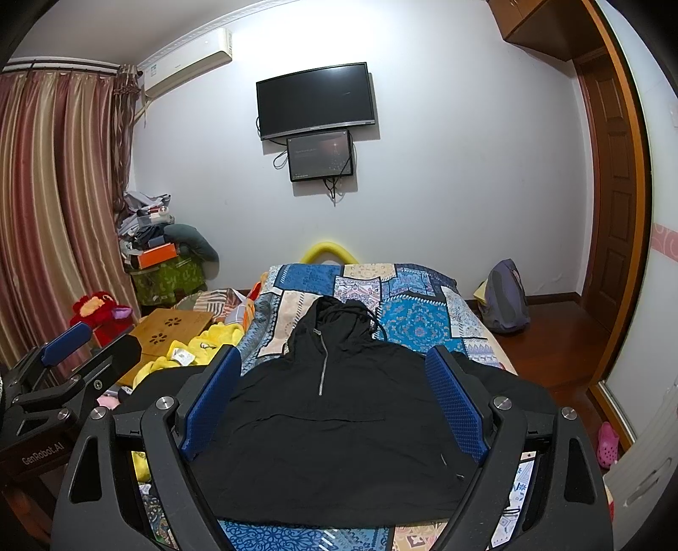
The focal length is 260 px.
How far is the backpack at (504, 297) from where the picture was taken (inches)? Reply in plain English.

From the viewpoint of this photo, the backpack at (504, 297) is 53.3 inches away.

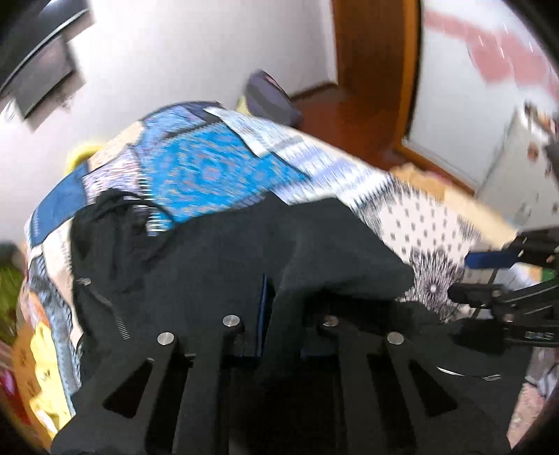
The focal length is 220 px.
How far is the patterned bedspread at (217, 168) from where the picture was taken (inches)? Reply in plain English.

From the viewpoint of this photo, the patterned bedspread at (217, 168) is 14.8 inches away.

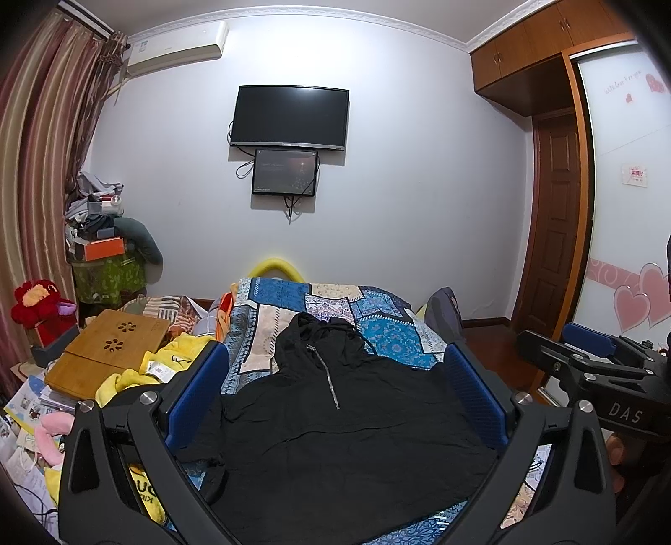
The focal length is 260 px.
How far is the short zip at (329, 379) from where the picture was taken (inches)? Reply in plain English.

From the viewpoint of this photo, the short zip at (329, 379) is 21.0 inches away.

